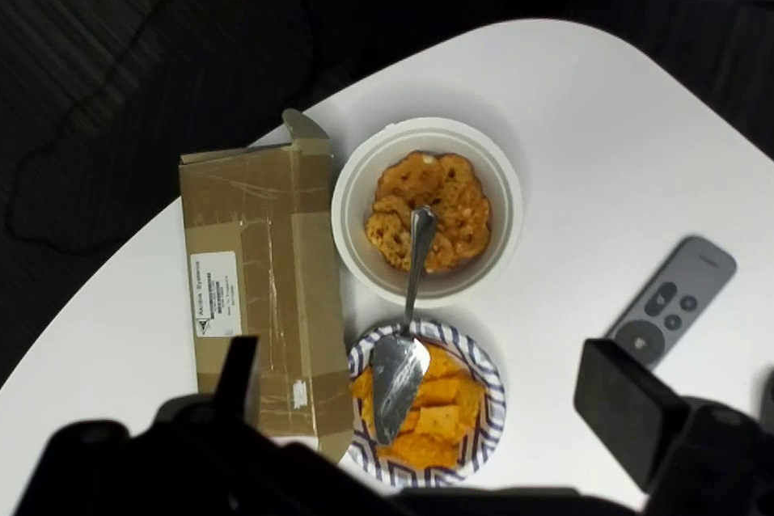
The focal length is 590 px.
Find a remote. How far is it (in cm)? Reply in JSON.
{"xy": [683, 289], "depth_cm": 49.1}
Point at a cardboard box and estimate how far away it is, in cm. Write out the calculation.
Position in the image: (255, 189)
Endpoints: (192, 295), (338, 283)
Apparent span = √((338 - 192)² + (295 - 283)²) = 146 px
Real span ≈ 14.0 cm
Distance = focal length × real span / apparent span = 590 × 14.0 / 146 = 56.6 cm
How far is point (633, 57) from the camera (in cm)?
48.7
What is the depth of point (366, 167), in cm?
51.2
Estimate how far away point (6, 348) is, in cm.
165.3
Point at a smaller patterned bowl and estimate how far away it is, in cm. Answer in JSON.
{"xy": [406, 476], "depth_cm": 54.8}
